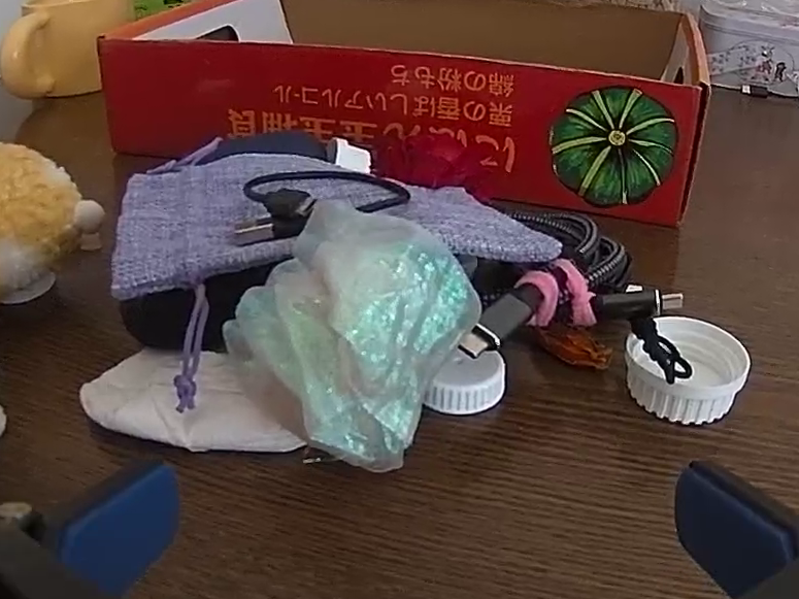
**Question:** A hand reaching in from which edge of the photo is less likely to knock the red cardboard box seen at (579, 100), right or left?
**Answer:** Left.

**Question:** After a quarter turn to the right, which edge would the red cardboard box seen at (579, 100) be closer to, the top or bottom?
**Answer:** Bottom.

